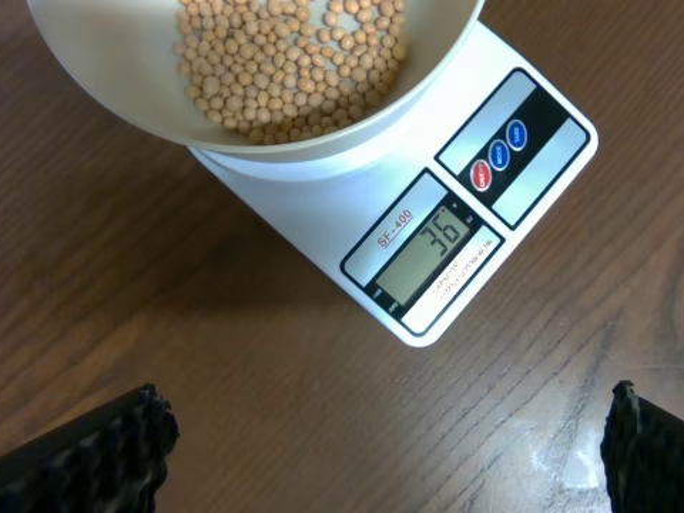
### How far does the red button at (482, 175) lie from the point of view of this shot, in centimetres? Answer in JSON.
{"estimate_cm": 24.2}

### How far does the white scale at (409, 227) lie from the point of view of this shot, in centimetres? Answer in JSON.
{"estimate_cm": 23.7}

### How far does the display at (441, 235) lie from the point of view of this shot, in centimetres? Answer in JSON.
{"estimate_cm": 23.8}

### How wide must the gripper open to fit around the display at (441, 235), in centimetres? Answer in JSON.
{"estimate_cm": 2.0}

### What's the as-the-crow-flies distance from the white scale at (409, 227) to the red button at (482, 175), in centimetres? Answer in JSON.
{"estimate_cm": 4.7}

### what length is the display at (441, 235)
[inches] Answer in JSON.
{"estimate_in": 2.1}

